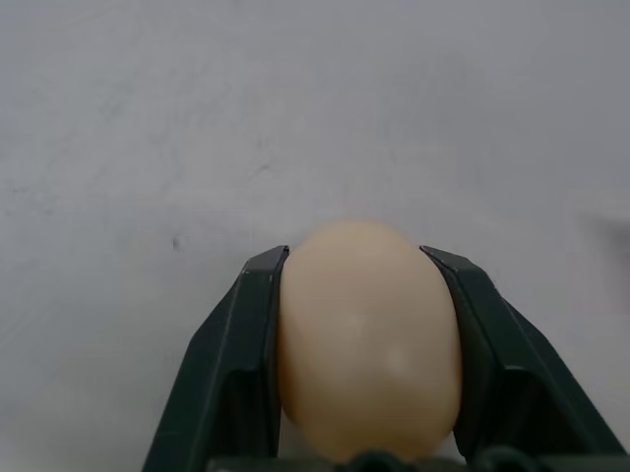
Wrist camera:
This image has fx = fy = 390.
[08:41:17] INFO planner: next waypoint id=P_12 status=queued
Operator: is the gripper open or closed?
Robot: it's closed around a rounded object.
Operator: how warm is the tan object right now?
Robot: i can't tell its temperature from a photo.
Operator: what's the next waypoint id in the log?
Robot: the next waypoint id is P_12.
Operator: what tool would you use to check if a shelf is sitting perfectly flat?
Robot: a spirit level
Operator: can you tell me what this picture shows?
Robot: a dark gripper is holding a smooth, tan, egg-like object between its two fingers, with a plain greyish surface behind it.
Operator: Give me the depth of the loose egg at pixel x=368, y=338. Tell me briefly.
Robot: The loose egg at pixel x=368, y=338 is at a depth of 0.065 metres.
